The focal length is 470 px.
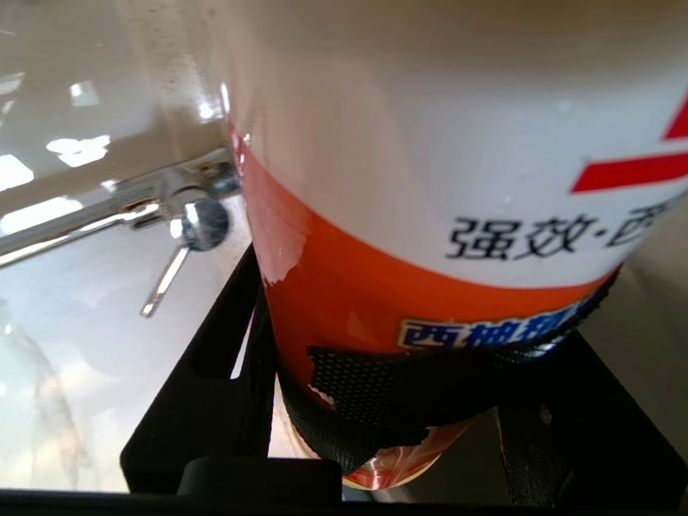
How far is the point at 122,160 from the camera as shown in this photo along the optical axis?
430 millimetres

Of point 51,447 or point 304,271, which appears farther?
point 51,447

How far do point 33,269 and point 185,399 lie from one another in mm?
450

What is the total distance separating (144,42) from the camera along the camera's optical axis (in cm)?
38.9

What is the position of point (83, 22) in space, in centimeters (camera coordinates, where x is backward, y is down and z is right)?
(-36.5, -18.7, -20.7)

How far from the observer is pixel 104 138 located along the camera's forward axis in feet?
1.362

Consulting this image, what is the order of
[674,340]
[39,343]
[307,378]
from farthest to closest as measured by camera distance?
[39,343], [674,340], [307,378]

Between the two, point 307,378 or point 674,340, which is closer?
point 307,378

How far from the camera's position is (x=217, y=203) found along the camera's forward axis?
375 millimetres

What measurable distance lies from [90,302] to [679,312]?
53.9cm

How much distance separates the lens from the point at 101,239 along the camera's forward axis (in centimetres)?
45.7

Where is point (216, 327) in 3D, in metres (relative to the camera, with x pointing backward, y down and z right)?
(-0.095, 0.014, -0.026)

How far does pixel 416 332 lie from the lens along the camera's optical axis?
6.8 cm

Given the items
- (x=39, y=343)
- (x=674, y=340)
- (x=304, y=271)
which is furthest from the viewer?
(x=39, y=343)

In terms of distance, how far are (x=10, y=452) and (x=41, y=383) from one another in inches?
3.92

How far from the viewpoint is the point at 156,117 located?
42.5 cm

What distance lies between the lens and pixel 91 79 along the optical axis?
0.387 meters

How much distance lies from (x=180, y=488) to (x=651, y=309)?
16.28 inches

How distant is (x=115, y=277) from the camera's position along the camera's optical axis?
0.485m

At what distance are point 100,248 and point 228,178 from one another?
16.3 cm

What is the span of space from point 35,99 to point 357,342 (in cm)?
42.3

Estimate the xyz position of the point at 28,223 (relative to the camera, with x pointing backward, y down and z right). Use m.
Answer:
(-0.417, -0.032, -0.289)

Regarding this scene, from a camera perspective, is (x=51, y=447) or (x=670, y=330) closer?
(x=670, y=330)
